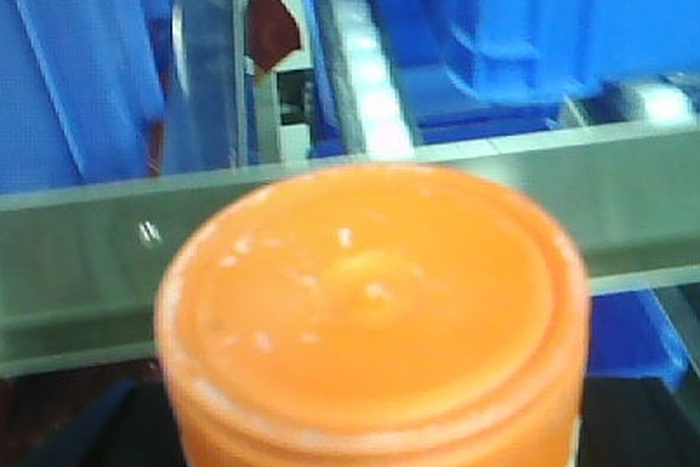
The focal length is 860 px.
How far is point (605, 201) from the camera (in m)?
0.406
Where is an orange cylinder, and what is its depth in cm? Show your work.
Pixel: (370, 333)
Edges: (171, 404), (580, 404)
Size in pixels = 580 − 171 = 409 px
Real size ≈ 4.1 cm
Depth = focal length × real size ÷ size in pixels = 860 × 4.1 ÷ 409 = 8.6 cm
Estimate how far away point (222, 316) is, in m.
0.089
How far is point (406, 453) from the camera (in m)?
0.077
